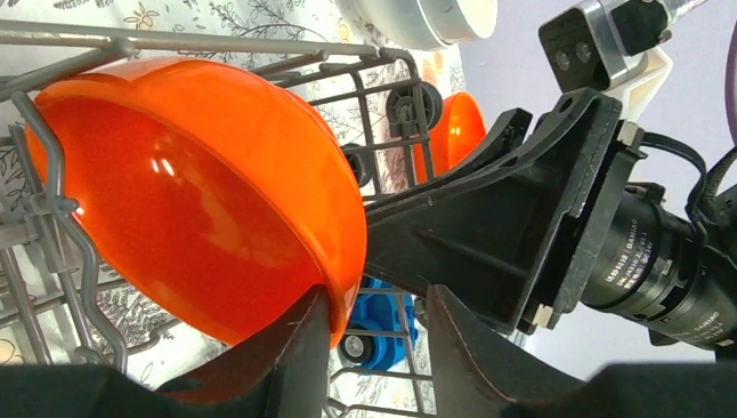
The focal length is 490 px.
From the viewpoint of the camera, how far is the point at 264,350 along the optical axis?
9.1 centimetres

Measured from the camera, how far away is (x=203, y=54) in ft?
0.853

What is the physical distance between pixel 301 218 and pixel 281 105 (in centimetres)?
3.3

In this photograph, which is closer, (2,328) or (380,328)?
(2,328)

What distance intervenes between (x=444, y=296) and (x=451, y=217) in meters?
0.069

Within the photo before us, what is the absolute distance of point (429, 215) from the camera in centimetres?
19.1

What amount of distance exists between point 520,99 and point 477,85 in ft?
0.200

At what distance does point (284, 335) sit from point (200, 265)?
9.7cm

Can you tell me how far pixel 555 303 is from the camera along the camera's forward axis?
0.190m

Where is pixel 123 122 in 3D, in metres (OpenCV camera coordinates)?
(-0.076, -0.027, 0.157)

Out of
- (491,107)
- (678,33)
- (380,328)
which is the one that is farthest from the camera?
(491,107)

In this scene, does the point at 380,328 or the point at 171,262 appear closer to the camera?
the point at 171,262

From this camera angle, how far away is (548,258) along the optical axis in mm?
199

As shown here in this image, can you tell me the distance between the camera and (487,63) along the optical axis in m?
0.647

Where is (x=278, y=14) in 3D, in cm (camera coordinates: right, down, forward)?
(-5.6, -12.2, 31.4)

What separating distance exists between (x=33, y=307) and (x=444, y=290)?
151 millimetres

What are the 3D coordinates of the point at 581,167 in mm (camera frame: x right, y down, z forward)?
(80, -16, 182)

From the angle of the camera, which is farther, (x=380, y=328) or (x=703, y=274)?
(x=380, y=328)

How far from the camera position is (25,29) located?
0.330 feet

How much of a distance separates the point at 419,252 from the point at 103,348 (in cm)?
13.5

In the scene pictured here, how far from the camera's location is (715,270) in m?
0.213

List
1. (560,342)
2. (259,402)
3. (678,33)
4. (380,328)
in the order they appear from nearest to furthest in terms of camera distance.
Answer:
1. (259,402)
2. (380,328)
3. (678,33)
4. (560,342)

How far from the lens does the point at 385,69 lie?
0.427 meters
